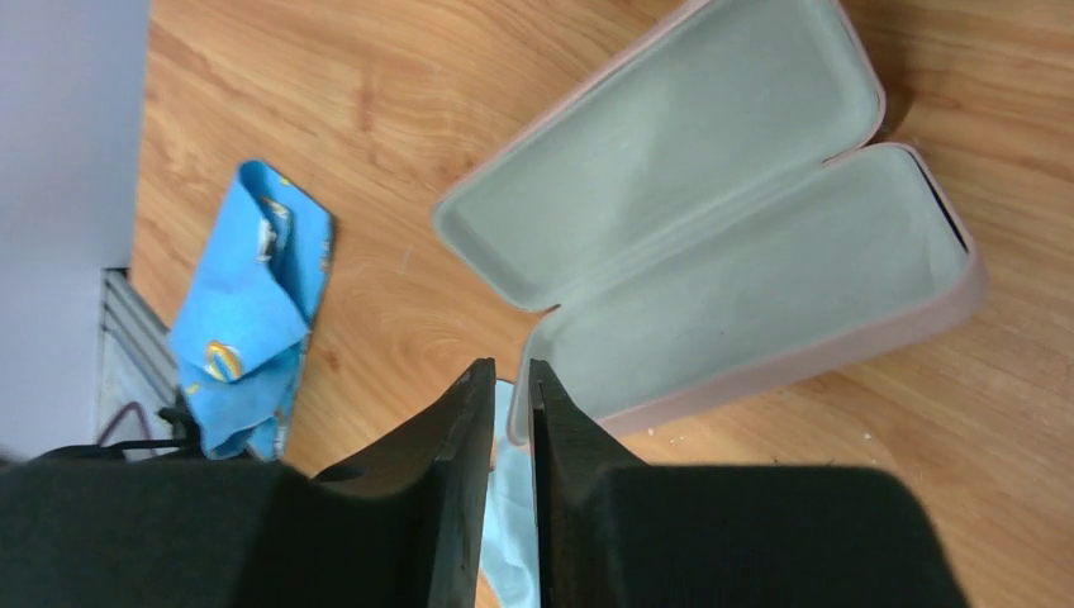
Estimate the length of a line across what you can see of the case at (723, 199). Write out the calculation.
Actual size ≈ 15.3 cm
Edge pixels: (489, 284), (877, 144)
Apparent size = √((877 - 489)² + (284 - 144)²) = 412 px
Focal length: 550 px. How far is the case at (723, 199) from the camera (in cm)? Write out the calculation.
Distance = focal length · actual size / apparent size = 550 · 15.3 / 412 = 20.4 cm
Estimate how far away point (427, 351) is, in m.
0.316
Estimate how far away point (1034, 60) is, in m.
0.155
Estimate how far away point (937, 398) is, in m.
0.176
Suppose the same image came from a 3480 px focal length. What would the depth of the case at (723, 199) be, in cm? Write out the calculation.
Distance = focal length · actual size / apparent size = 3480 · 15.3 / 412 = 129.2 cm
